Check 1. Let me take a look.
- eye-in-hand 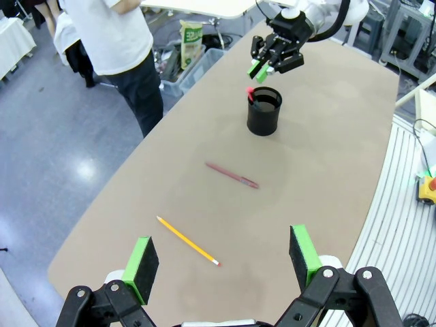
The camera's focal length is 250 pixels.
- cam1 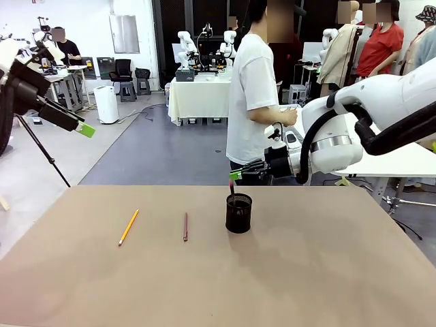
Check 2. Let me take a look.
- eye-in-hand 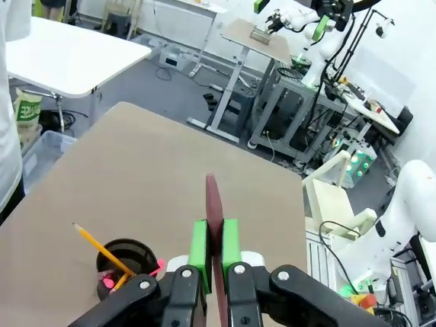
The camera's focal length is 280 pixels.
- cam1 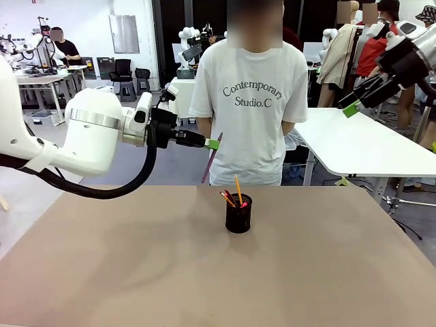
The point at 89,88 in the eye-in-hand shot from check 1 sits 2162 millimetres from the camera.
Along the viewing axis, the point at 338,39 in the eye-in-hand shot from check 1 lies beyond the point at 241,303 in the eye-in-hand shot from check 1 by 1867 millimetres.
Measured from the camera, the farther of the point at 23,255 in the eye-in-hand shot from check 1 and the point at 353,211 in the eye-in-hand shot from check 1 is the point at 23,255 in the eye-in-hand shot from check 1.
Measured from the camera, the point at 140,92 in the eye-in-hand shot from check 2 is 2826 millimetres away.
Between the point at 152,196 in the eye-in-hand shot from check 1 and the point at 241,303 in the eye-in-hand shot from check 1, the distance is 325 millimetres.
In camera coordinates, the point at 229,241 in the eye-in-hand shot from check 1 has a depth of 526 millimetres.
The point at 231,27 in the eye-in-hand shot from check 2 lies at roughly 2454 millimetres from the camera.
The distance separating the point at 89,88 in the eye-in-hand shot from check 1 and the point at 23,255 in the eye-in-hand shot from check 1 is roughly 1679 millimetres.
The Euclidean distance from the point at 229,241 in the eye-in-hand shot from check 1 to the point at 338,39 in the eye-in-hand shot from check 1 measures 2779 millimetres.
